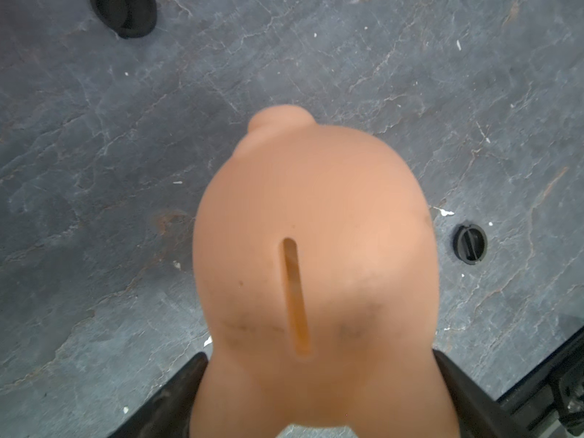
how should the end effector move to reach the peach-tan pig at (311, 227), relative to itself
Seen from the gripper's frame, the fingertips reach the peach-tan pig at (311, 227) by moving 0.2 centimeters left, 5.6 centimeters up and 0.3 centimeters back.
